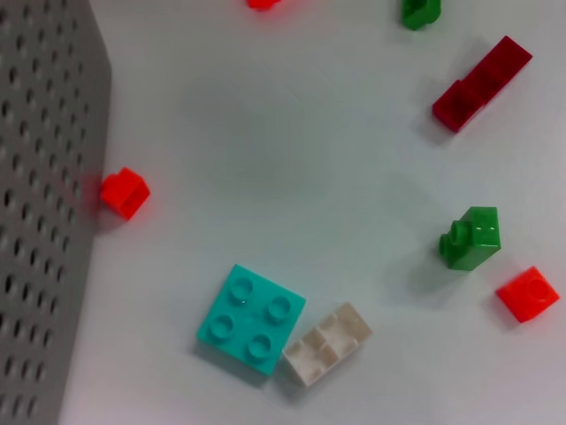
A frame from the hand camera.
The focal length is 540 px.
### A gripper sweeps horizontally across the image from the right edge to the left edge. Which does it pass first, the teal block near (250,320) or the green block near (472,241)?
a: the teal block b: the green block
b

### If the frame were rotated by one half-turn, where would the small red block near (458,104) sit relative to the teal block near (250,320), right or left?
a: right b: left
b

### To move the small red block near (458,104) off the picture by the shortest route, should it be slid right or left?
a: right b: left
a

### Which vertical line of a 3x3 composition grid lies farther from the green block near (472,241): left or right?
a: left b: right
a

